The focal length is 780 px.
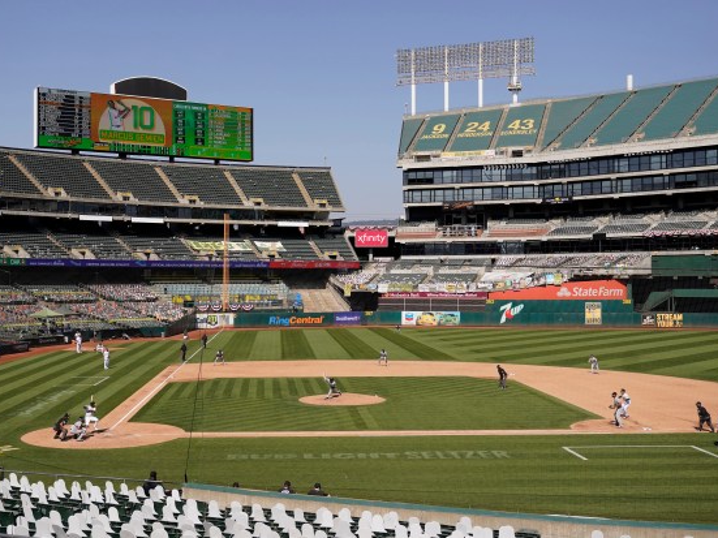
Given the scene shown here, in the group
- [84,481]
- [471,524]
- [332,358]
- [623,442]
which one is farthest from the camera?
[332,358]

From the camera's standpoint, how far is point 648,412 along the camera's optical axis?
108ft

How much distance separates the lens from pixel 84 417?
30734mm

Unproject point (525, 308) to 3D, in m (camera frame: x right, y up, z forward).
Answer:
(16.28, -3.82, 76.02)

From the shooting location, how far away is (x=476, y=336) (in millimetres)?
67860

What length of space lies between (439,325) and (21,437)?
182 feet

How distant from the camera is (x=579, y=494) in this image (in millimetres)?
20595

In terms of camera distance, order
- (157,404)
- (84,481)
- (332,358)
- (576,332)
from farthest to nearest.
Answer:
(576,332) → (332,358) → (157,404) → (84,481)

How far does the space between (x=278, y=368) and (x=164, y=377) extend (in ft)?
24.7

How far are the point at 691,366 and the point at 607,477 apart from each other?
27714 millimetres

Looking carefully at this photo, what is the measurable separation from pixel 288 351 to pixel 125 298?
2607cm

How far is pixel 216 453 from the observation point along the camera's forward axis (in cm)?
2588

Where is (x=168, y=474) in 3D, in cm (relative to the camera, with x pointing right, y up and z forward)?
(-570, -617, 2316)

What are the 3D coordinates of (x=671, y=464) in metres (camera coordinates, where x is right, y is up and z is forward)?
(9.55, -5.97, 23.86)

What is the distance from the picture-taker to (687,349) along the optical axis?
54.4 m

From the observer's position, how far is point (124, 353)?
54896 mm

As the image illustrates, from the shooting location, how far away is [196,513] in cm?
1525

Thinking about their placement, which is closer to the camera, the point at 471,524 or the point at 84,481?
the point at 471,524

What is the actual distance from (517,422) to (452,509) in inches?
587

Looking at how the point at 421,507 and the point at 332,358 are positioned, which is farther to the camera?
the point at 332,358

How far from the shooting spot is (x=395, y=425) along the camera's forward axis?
101 feet

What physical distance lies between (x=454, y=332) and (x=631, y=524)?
186 feet

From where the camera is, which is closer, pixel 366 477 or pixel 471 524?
pixel 471 524
